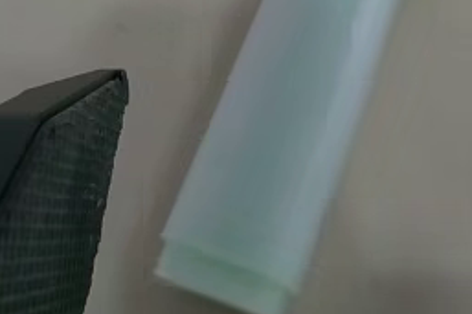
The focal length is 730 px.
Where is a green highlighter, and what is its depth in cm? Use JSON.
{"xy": [259, 184], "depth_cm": 12.9}
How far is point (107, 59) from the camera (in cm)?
15.7
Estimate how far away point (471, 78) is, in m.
0.141
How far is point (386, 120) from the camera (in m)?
0.139
